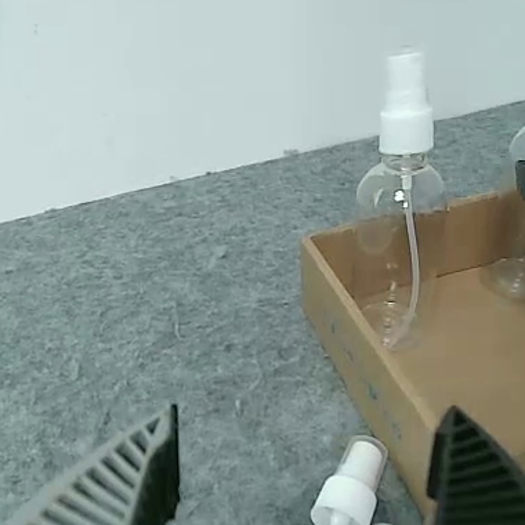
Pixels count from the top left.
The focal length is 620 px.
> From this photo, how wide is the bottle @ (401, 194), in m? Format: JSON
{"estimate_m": 0.039}
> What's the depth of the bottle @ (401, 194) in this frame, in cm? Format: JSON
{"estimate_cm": 27.0}
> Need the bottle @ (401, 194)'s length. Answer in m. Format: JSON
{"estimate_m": 0.134}
